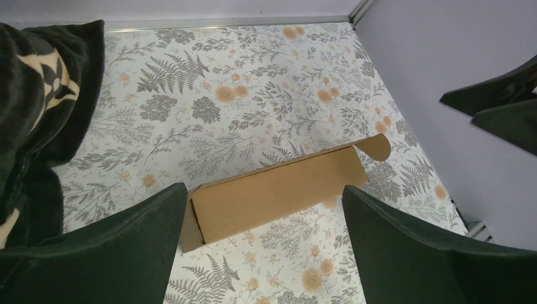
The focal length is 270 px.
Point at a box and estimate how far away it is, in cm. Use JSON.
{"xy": [239, 202], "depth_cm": 32.1}
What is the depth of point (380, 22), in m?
0.844
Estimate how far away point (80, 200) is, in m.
0.414
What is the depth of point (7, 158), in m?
0.337
